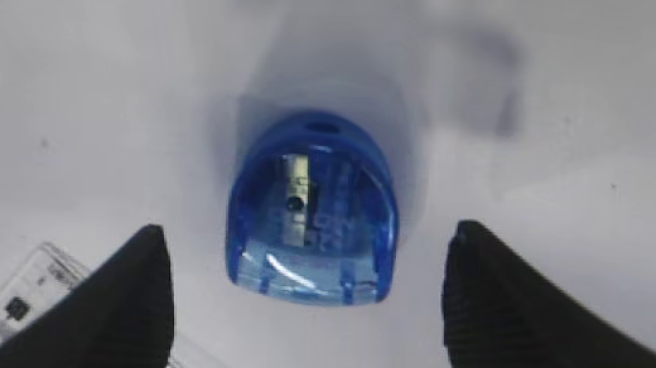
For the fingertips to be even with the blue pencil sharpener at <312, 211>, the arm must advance 1.0 cm.
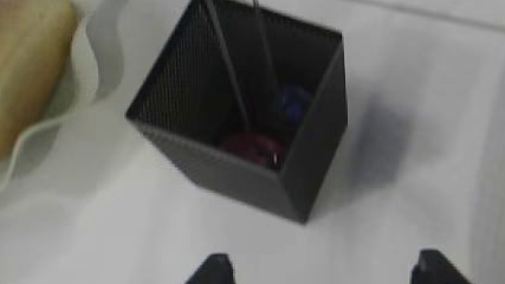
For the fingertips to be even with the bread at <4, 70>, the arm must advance 21.1 cm.
